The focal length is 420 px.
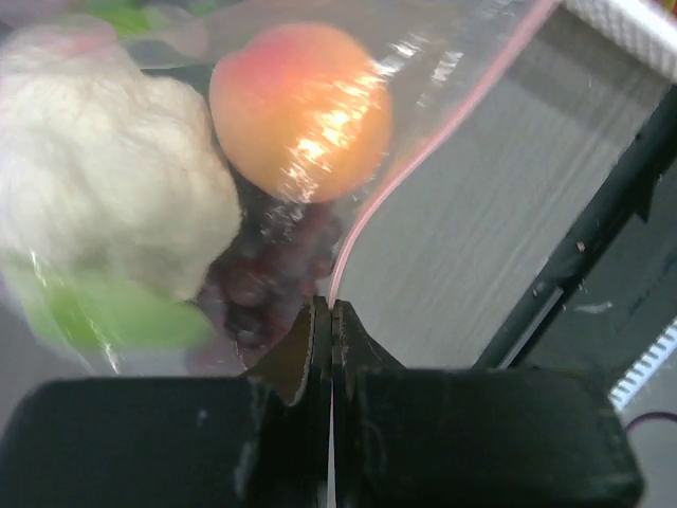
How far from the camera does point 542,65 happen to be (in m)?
0.300

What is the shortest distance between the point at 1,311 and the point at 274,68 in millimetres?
330

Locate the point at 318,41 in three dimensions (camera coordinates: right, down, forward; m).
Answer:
(-0.008, -0.087, 0.168)

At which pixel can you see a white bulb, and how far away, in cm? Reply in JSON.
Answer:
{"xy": [107, 180], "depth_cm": 14.1}

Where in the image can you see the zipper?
(423, 148)

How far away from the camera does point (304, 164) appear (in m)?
0.167

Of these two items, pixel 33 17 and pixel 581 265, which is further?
pixel 581 265

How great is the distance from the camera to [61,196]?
136mm

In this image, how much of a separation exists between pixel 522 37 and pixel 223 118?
0.240 meters

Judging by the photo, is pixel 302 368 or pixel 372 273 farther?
pixel 372 273

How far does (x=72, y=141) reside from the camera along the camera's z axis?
0.139 metres

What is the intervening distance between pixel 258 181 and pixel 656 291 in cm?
38.0

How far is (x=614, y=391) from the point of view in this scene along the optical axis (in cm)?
40.5

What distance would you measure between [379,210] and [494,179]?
94 mm

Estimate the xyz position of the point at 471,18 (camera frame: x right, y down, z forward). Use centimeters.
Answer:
(9.1, -16.4, 28.4)

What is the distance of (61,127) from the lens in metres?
0.139

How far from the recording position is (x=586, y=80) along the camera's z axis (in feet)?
1.005

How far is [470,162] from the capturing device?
0.322 meters

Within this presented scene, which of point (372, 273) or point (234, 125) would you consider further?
point (372, 273)
